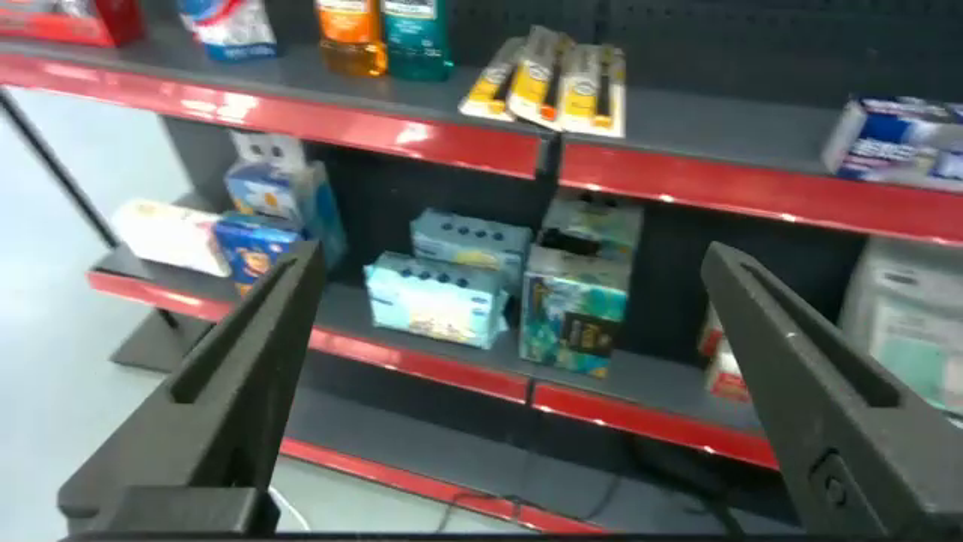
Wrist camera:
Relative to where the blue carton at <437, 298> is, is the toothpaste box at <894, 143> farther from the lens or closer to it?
Closer.
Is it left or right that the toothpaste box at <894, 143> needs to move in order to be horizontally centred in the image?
Left.
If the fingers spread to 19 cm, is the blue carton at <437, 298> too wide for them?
No.
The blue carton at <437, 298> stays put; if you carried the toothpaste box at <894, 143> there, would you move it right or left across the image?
Left.
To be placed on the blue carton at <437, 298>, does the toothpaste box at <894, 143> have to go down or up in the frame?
Down.
